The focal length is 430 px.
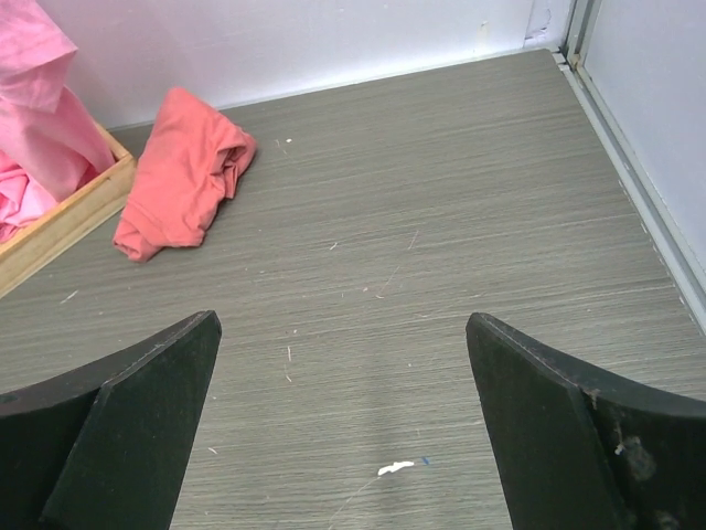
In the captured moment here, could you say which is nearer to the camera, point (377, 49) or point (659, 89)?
point (659, 89)

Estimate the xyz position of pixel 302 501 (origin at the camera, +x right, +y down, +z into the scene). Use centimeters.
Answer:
(-3.8, 19.7, 36.6)

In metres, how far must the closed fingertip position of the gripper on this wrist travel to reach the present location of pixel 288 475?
0.286

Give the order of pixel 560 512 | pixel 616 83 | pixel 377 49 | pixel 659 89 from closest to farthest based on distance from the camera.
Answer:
pixel 560 512, pixel 659 89, pixel 616 83, pixel 377 49

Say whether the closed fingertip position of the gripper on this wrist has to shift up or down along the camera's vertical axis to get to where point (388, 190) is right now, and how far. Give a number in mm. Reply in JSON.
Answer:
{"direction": "up", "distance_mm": 116}

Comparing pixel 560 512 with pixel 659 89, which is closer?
pixel 560 512

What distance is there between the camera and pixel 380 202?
52.9 centimetres

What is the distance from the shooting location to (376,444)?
38.0cm

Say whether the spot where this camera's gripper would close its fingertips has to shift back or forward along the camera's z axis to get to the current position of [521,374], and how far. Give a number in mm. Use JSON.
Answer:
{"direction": "back", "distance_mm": 46}

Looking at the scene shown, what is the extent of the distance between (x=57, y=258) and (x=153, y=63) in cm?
33.0

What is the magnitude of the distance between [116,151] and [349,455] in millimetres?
504

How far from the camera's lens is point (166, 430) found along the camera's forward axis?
108mm

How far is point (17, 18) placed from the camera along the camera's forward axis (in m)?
0.374

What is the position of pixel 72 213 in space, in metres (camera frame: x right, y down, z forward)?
(-0.363, -0.074, 0.566)

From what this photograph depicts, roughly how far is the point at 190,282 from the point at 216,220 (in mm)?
94

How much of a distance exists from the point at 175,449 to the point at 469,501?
303mm

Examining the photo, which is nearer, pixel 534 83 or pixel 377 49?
pixel 534 83

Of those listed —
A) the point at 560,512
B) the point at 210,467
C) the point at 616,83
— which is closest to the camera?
the point at 560,512

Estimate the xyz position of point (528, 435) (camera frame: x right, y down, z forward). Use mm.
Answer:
(42, 38, 99)

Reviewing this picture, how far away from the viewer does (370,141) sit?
0.591 metres

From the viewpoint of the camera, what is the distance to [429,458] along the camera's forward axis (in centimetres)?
36.6

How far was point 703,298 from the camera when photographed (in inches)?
15.61

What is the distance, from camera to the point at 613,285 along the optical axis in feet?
1.376

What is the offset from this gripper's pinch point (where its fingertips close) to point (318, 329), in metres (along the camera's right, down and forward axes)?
(-0.028, 0.044, 0.303)

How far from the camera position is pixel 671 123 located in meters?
0.451

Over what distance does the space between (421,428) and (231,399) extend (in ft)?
0.615

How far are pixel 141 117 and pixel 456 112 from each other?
0.526 m
